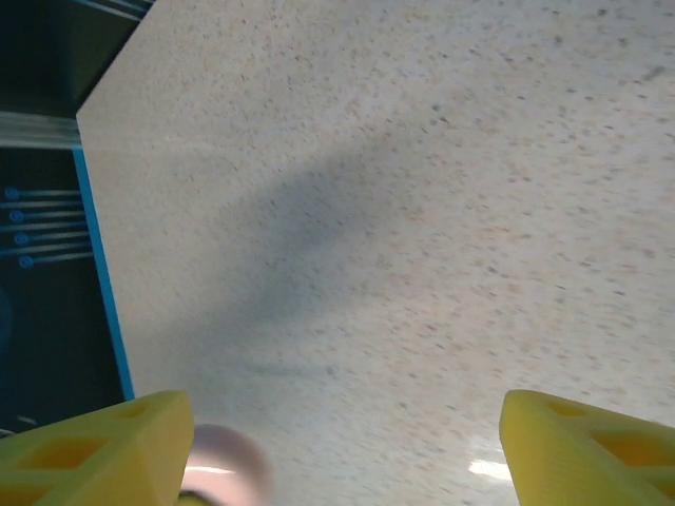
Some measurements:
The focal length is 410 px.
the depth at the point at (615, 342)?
208 millimetres.
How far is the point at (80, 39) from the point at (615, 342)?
627 millimetres.
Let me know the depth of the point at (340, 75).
302 millimetres.
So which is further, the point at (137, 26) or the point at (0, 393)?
The point at (0, 393).
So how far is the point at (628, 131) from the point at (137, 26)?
531 millimetres.
